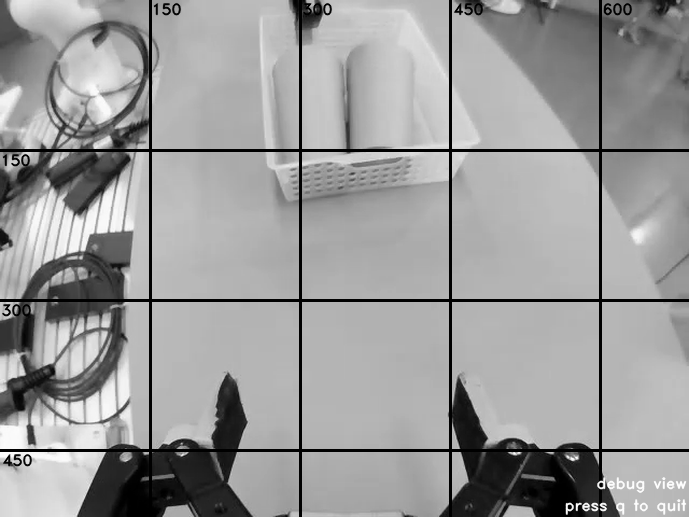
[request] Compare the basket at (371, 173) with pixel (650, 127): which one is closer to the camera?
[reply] The basket at (371, 173).
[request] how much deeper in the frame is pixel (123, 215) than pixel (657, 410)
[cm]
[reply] 28.1 cm.
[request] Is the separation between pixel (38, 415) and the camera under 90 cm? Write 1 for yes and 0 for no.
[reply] 1
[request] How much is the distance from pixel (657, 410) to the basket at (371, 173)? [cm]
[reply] 40.6 cm.
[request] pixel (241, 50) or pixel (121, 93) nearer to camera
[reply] Pixel (241, 50).
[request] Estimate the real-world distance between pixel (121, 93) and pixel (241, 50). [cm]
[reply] 32.3 cm.
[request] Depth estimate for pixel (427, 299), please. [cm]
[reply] 36.7 cm.
